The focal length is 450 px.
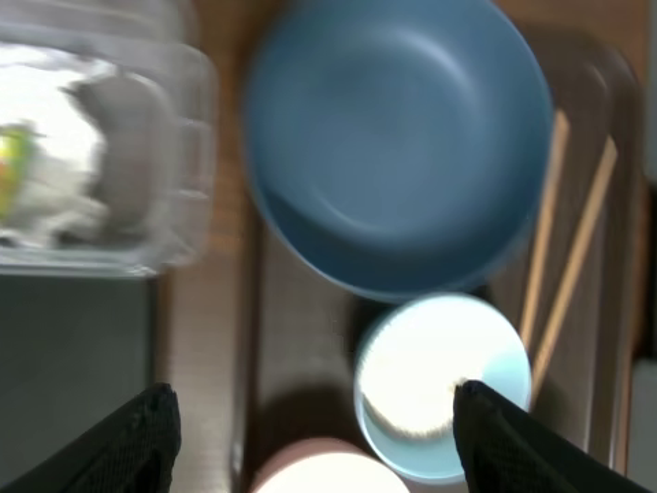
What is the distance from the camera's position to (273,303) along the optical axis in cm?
30.6

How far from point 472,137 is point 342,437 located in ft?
0.777

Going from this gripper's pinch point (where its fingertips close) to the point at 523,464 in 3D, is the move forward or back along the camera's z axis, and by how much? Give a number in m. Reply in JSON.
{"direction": "back", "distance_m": 0.028}

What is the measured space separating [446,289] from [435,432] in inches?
4.37

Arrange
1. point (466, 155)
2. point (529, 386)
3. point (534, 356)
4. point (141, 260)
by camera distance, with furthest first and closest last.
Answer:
point (534, 356) > point (466, 155) > point (529, 386) > point (141, 260)

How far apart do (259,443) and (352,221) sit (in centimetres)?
16.8

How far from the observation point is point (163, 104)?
0.927ft

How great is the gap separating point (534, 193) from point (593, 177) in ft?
0.334

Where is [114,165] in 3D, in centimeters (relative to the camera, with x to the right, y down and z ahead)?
(-13.7, -5.2, 27.8)

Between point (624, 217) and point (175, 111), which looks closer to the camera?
point (175, 111)

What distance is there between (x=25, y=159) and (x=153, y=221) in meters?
0.078

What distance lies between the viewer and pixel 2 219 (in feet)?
0.777

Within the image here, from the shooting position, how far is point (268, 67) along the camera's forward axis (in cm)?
26.5

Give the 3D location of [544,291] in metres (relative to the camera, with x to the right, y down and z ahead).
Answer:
(0.168, 0.035, 0.353)

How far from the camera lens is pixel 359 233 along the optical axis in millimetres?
316

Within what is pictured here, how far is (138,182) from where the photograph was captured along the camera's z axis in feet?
0.922

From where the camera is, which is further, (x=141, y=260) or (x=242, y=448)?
(x=242, y=448)

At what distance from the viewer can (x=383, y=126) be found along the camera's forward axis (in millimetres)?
318

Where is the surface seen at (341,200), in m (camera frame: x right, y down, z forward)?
(0.009, -0.032, 0.313)

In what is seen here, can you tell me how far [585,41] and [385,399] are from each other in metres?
0.312

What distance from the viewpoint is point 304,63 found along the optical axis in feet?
0.960

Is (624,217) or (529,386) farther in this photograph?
(624,217)

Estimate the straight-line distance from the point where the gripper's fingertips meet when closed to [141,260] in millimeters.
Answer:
136

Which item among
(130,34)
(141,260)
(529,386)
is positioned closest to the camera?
(141,260)

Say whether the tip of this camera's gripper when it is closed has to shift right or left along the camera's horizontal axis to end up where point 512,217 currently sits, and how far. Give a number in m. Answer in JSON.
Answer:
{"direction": "right", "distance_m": 0.126}

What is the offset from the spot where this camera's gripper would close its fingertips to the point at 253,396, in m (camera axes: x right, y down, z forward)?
(-0.047, 0.070, 0.210)

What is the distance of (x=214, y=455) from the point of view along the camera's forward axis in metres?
0.302
